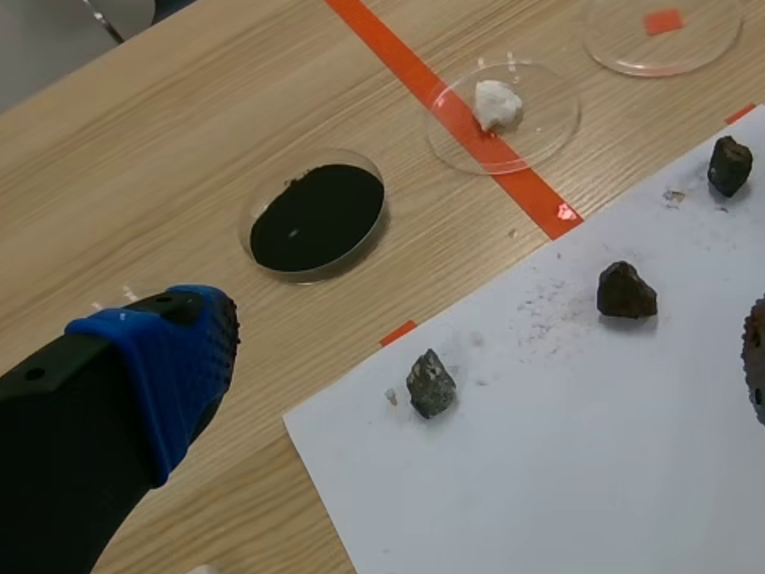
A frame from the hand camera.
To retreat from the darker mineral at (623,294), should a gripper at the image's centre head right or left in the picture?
Left.
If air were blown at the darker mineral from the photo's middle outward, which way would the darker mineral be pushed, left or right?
Right.
